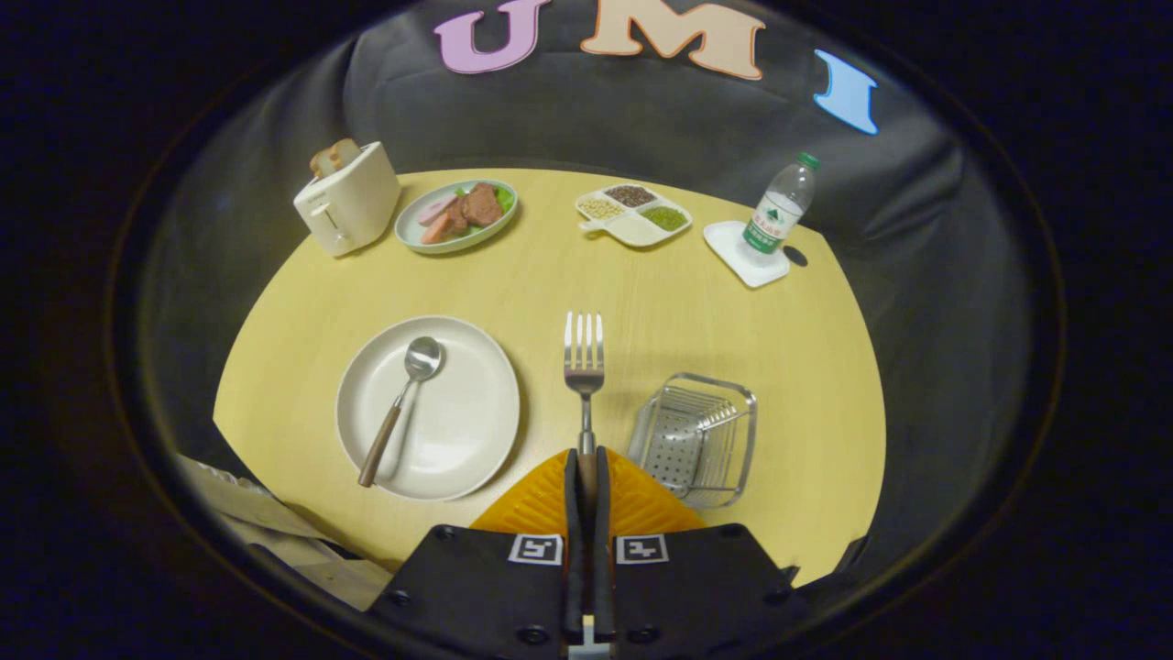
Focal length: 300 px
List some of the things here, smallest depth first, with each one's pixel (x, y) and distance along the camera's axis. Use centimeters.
- white round plate: [456, 427], 26.5 cm
- spoon with brown handle: [423, 357], 28.6 cm
- plastic water bottle: [790, 193], 28.6 cm
- white round plate: [407, 228], 41.1 cm
- white divided dish: [629, 227], 42.6 cm
- white divided dish: [724, 238], 44.2 cm

